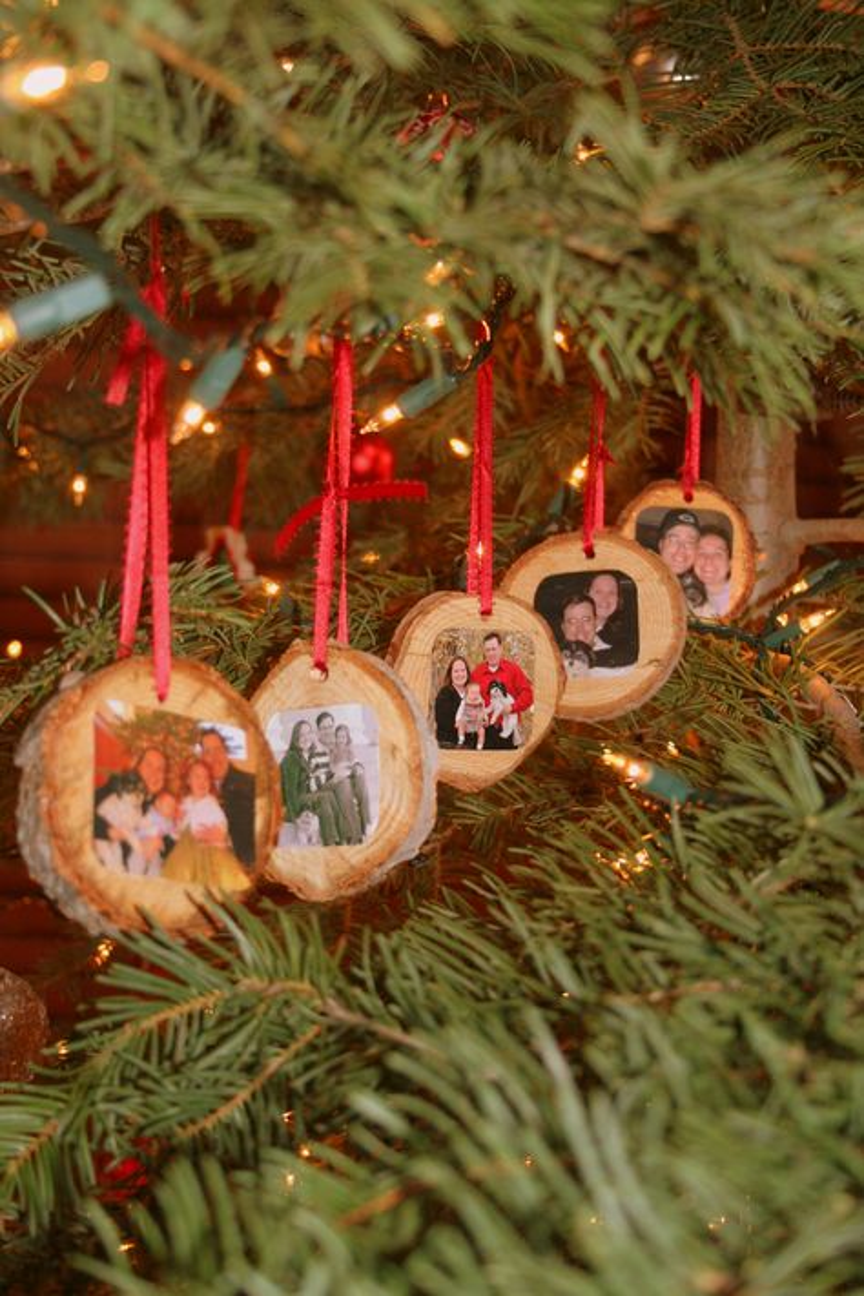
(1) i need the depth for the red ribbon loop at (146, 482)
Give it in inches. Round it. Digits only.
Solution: 19
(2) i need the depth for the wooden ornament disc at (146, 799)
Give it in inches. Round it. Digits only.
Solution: 18
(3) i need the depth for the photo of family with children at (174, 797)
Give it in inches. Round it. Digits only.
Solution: 18
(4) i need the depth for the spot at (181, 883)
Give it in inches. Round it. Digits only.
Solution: 18
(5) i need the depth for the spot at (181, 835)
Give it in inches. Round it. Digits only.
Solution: 18
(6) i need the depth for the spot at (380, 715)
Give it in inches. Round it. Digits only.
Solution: 21
